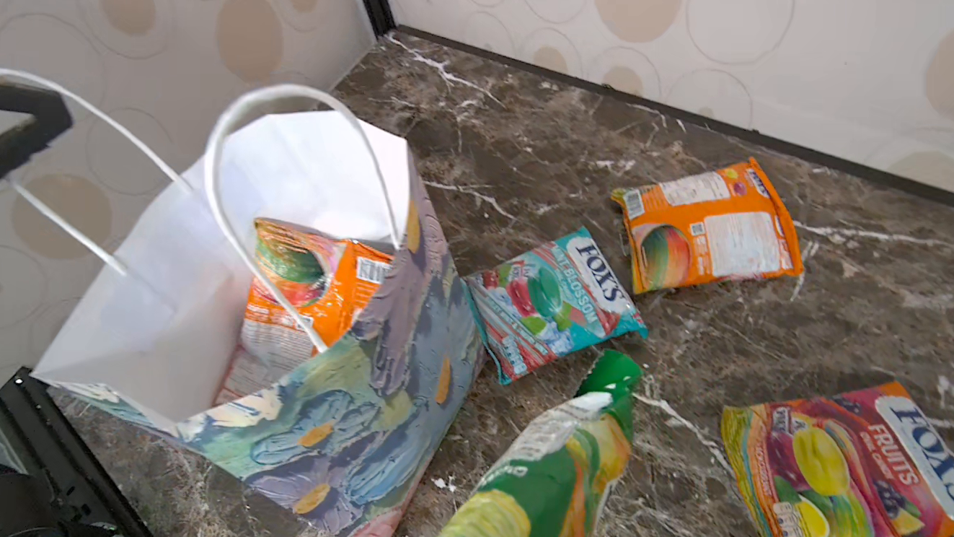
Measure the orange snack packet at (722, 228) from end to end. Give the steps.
True size ≈ 15.1 cm
Edges: (631, 249), (788, 213)
Apparent size = √((788 − 631)² + (249 − 213)²) = 161 px
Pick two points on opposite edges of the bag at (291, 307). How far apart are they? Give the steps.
True size ≈ 19.1 cm
Edges: (210, 459), (386, 132)
Apparent size = √((386 − 210)² + (459 − 132)²) = 371 px
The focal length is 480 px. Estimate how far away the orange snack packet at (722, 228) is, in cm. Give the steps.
Distance = focal length × true size / apparent size = 480 × 15.1 / 161 = 45.0 cm
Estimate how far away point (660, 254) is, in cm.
48.1
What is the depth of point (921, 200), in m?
0.47
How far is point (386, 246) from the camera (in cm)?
40.3
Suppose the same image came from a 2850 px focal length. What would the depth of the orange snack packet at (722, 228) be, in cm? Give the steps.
Distance = focal length × true size / apparent size = 2850 × 15.1 / 161 = 267.3 cm
